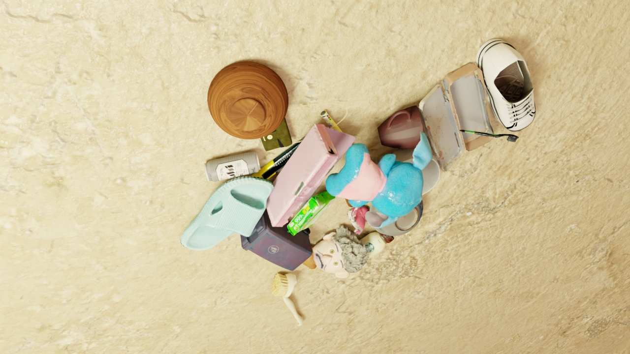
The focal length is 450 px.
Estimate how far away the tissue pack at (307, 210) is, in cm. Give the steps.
Opposite edges: (328, 192), (291, 234)
Real span across the line of sight ~ 12.7 cm
Span in pixels = sqrt((328 - 291)**2 + (234 - 192)**2) = 56 px
Depth = focal length * real span / span in pixels = 450 * 12.7 / 56 = 102.1 cm
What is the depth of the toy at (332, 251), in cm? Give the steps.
Opposite edges: (308, 266), (348, 227)
Real span across the line of sight ~ 14.1 cm
Span in pixels = sqrt((348 - 308)**2 + (266 - 227)**2) = 56 px
Depth = focal length * real span / span in pixels = 450 * 14.1 / 56 = 113.3 cm
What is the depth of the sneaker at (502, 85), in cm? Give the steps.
Opposite edges: (492, 38), (525, 128)
Real span across the line of sight ~ 19.8 cm
Span in pixels = sqrt((525 - 492)**2 + (128 - 38)**2) = 96 px
Depth = focal length * real span / span in pixels = 450 * 19.8 / 96 = 92.8 cm
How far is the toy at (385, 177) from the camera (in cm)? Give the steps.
Opposite edges: (325, 180), (423, 181)
Real span across the line of sight ~ 19.6 cm
Span in pixels = sqrt((423 - 325)**2 + (181 - 180)**2) = 98 px
Depth = focal length * real span / span in pixels = 450 * 19.6 / 98 = 90.0 cm
